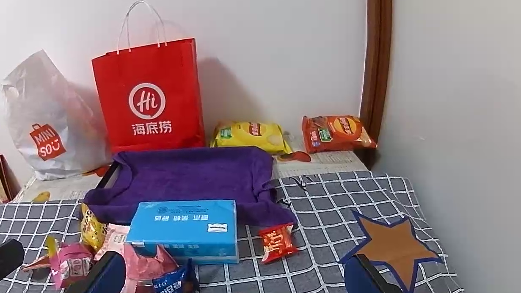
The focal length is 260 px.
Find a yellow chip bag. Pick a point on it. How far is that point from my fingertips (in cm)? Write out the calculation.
Where the fingertips would meet: pixel (237, 252), depth: about 12.9 cm
Yellow chip bag: pixel (266, 137), depth: about 61.9 cm
Ahead = object depth - fingertip depth = 61.9 - 12.9 = 49.0 cm
Right of the fingertips: about 7.4 cm
Down from the fingertips: about -13.9 cm
Distance = sqrt(ahead^2 + right^2 + down^2) = sqrt(49.0^2 + 7.4^2 + (-13.9)^2) = 51.5 cm
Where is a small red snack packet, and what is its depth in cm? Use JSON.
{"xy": [277, 244], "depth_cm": 36.7}
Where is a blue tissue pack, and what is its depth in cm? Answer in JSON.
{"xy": [198, 230], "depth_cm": 34.5}
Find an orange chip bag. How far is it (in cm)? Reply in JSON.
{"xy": [334, 133], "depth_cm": 63.0}
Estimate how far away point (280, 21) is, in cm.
56.3
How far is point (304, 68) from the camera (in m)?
0.635
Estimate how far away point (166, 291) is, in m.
0.290
